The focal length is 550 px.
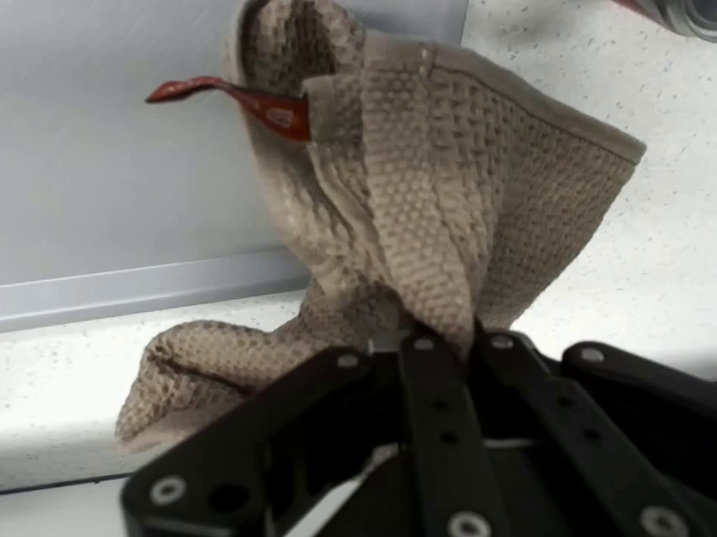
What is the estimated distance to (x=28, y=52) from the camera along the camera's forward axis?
21.4 centimetres

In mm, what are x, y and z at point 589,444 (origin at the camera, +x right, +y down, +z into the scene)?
(36, 28, 88)

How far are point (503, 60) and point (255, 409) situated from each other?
23.8 cm

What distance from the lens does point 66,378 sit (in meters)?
0.340

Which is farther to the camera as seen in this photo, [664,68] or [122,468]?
[122,468]

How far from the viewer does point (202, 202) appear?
281 mm

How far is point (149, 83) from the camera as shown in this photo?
0.235 metres

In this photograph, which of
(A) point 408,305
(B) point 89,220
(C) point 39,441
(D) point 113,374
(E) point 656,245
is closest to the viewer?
(A) point 408,305

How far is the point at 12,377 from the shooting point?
0.327 m

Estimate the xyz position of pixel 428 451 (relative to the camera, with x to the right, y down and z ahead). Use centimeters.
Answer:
(1.1, 2.8, 8.5)

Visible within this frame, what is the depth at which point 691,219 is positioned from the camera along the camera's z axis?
405 mm

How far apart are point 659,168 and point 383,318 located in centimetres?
28.6

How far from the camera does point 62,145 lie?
24.2 centimetres

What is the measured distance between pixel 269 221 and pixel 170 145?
6.8 cm

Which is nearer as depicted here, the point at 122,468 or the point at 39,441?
the point at 39,441

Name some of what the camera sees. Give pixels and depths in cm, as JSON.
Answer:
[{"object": "brown cloth", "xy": [406, 201], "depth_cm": 13.8}, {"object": "tray", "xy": [75, 187], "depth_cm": 25.6}]

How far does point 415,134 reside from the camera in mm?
138

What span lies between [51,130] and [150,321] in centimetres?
13.2
